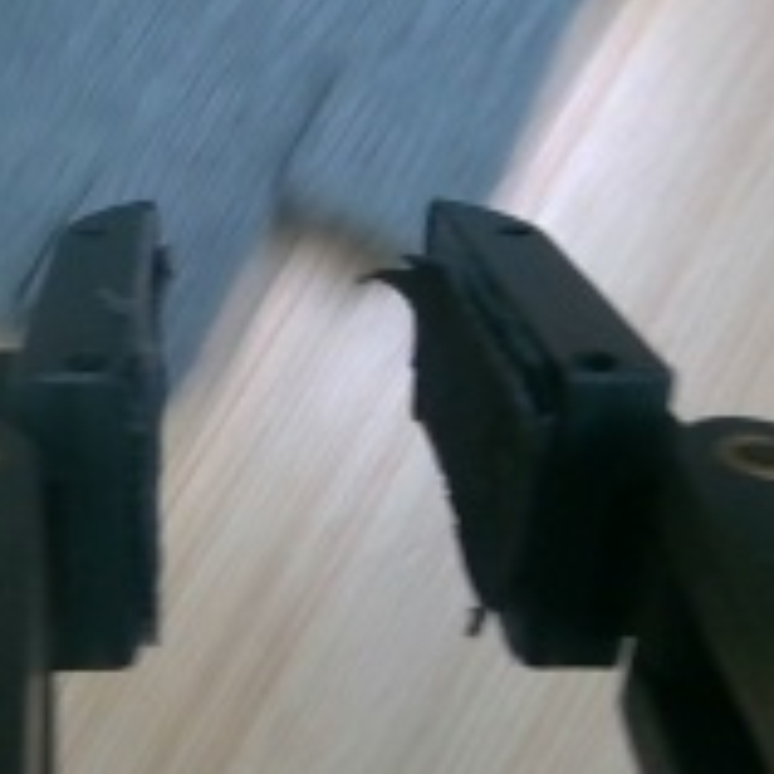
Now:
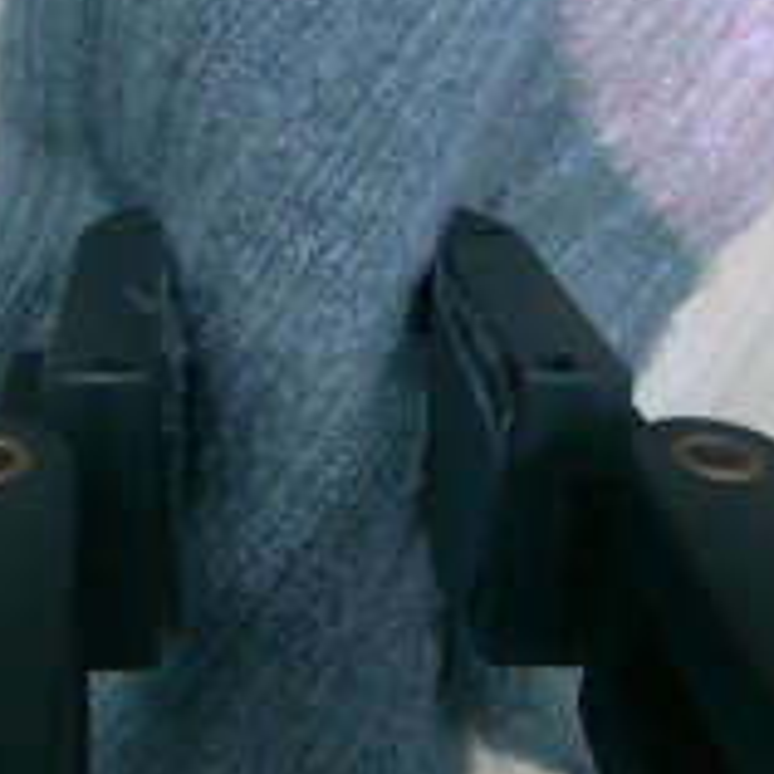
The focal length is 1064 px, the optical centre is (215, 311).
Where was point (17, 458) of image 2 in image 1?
on the gripper
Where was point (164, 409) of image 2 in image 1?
on the gripper
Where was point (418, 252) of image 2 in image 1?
moved
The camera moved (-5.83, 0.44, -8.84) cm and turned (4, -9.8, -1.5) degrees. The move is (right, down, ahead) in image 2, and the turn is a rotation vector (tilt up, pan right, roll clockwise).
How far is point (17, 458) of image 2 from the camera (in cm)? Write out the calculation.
Match in image 1: it moves with the camera, so can't triangulate
Depth by eye ≈ 7.6 cm
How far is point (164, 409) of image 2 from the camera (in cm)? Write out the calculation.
Match in image 1: it moves with the camera, so can't triangulate
Depth by eye ≈ 8.4 cm
